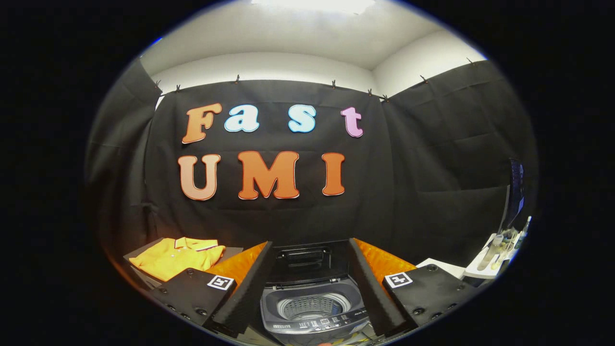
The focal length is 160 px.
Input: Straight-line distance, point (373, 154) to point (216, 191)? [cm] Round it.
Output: About 116 cm.
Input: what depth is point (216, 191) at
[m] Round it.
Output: I'd say 0.81 m.
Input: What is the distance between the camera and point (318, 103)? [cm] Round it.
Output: Point (318, 103) sits about 107 cm away.
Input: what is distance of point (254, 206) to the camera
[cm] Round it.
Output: The depth is 87 cm.
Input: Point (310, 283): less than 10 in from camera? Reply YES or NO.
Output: NO
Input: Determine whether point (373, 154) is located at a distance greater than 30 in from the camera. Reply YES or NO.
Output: YES
